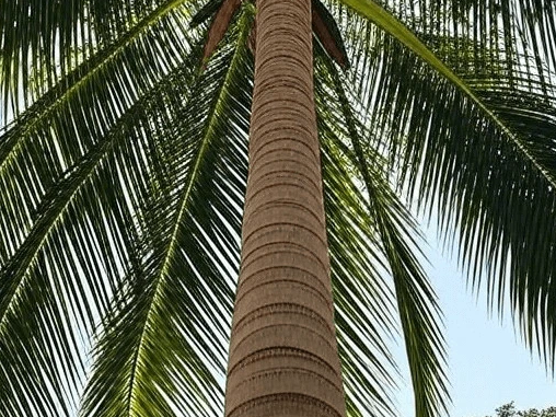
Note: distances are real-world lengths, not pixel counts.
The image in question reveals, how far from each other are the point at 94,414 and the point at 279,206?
4.69 m

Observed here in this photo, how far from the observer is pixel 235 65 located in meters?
7.38

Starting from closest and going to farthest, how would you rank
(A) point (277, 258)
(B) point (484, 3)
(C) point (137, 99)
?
1. (A) point (277, 258)
2. (B) point (484, 3)
3. (C) point (137, 99)

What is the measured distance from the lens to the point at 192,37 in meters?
7.46

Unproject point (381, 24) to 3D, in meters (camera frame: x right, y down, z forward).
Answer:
(0.69, -1.23, 5.90)

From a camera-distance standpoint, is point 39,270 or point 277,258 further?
point 39,270

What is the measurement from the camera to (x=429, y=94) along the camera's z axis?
6.43 meters

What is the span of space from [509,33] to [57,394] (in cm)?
398

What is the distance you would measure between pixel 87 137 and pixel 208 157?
1022 millimetres

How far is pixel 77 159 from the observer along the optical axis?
6683mm

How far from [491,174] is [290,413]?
144 inches

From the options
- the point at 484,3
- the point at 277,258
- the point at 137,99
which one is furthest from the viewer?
the point at 137,99

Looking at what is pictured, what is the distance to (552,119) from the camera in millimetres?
5959

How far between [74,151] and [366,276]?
2.56 m

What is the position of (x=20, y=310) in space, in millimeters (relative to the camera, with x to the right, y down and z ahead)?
(-1803, 710, 6231)

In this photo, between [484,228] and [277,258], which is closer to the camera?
[277,258]

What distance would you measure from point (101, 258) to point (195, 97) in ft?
5.28

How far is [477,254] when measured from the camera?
19.7 ft

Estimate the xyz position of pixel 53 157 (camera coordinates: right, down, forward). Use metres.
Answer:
(-1.68, -0.39, 6.63)

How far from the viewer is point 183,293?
7089mm

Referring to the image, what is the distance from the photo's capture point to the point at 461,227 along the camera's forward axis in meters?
6.16

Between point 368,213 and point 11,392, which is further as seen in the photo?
point 368,213

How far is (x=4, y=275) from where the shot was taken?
20.1ft
